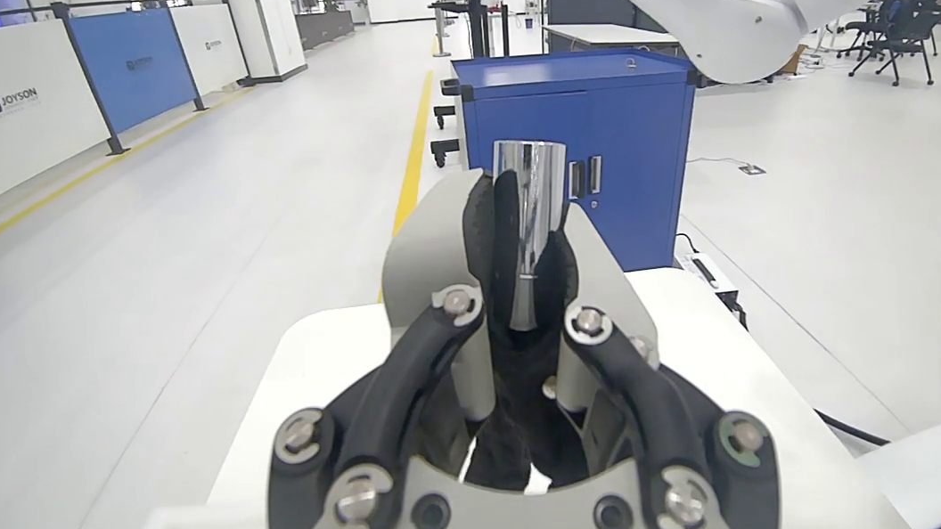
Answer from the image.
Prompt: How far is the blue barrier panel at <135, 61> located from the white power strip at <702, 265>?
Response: Roughly 473.9cm.

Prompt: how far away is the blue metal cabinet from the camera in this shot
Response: The depth is 112.6cm.

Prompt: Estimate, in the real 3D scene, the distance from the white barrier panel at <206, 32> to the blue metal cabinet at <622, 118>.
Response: It comes to 526.0cm.

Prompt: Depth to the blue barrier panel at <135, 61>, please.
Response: Around 349.1cm.

